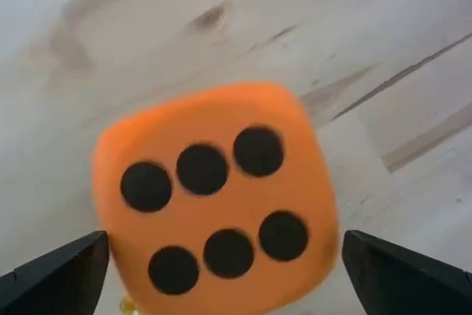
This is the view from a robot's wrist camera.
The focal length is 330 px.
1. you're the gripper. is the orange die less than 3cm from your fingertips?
Yep.
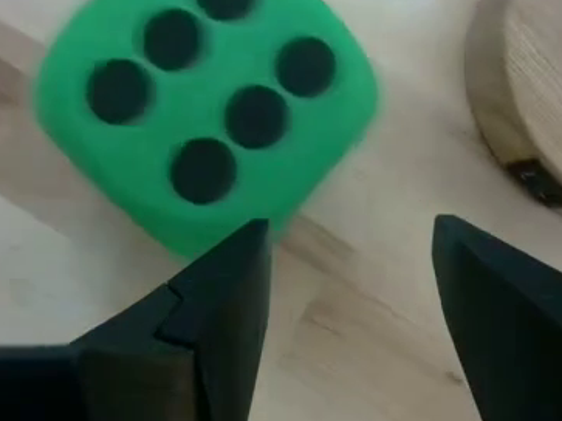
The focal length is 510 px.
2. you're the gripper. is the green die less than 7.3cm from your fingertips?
Yep.
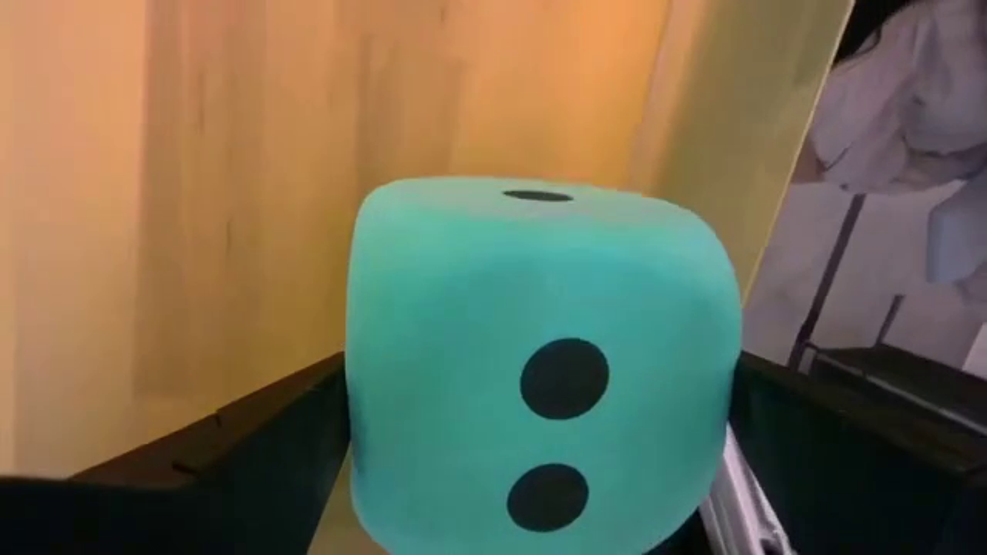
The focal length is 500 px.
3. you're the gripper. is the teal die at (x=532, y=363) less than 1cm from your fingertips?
Nope.
